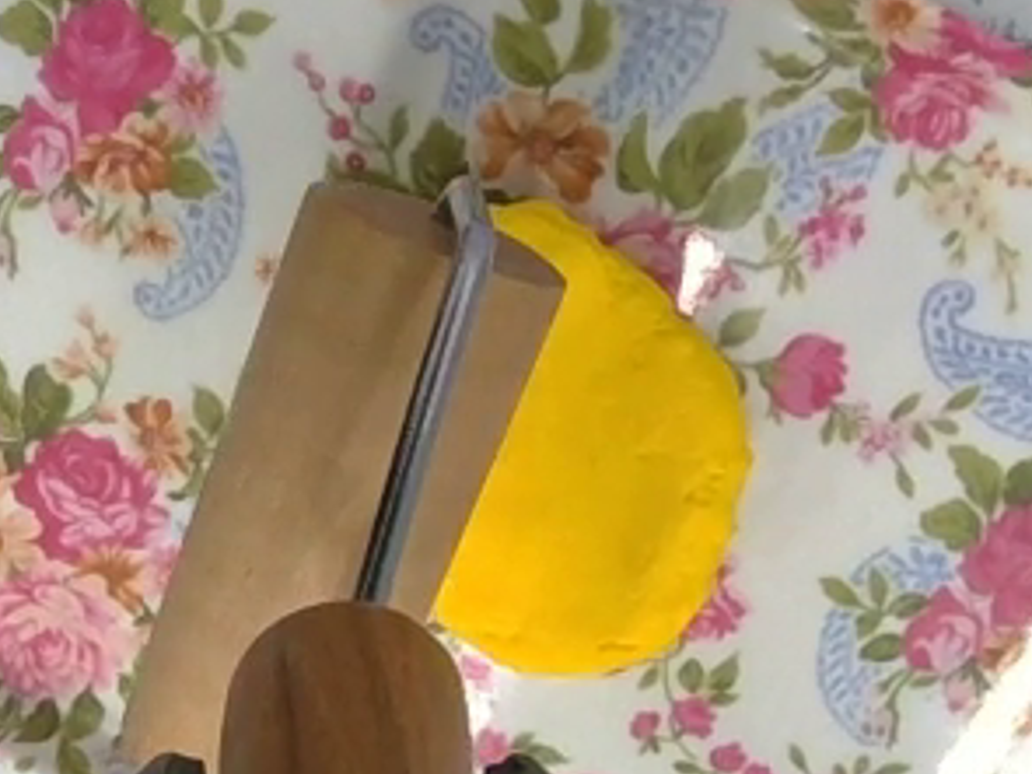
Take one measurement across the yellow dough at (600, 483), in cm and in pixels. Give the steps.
Physical size ≈ 7.8 cm
Edge pixels: (571, 672), (634, 267)
Size in pixels = √((634 − 571)² + (672 − 267)²) = 410 px
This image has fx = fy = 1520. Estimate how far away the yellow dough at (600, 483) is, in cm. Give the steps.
Depth = focal length × physical size ÷ size in pixels = 1520 × 7.8 ÷ 410 = 28.9 cm
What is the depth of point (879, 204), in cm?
27.7
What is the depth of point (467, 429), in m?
0.218
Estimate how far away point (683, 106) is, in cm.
27.7
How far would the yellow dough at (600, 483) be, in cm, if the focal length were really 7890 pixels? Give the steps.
Depth = focal length × physical size ÷ size in pixels = 7890 × 7.8 ÷ 410 = 150.1 cm
